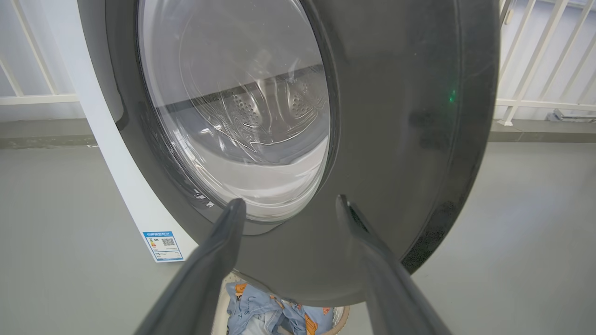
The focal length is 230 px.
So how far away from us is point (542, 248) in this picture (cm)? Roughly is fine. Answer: Roughly 66 centimetres
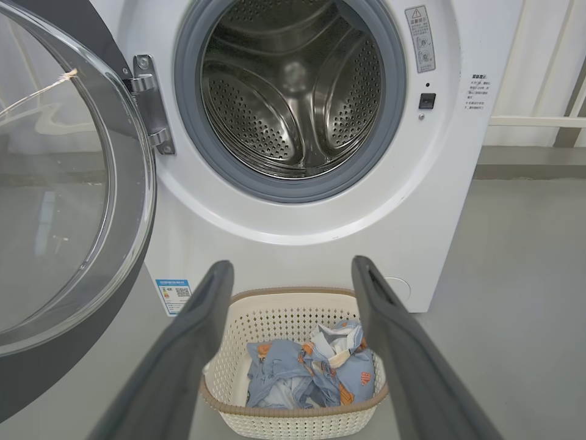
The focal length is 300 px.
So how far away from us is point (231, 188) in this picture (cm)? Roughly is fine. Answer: Roughly 50 centimetres
